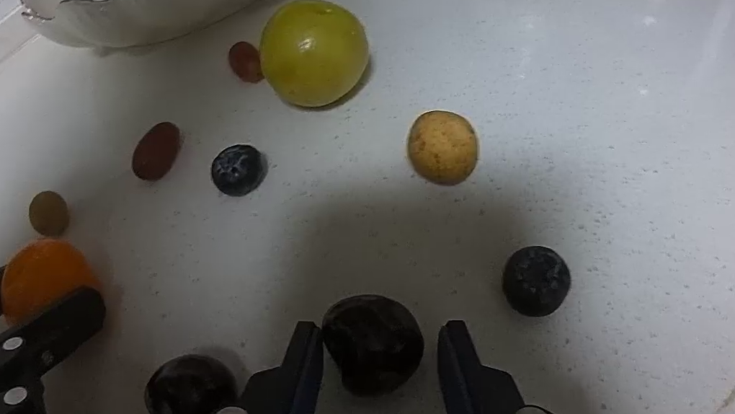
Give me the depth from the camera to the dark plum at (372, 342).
11.4 centimeters
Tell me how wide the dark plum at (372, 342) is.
2.5 centimeters
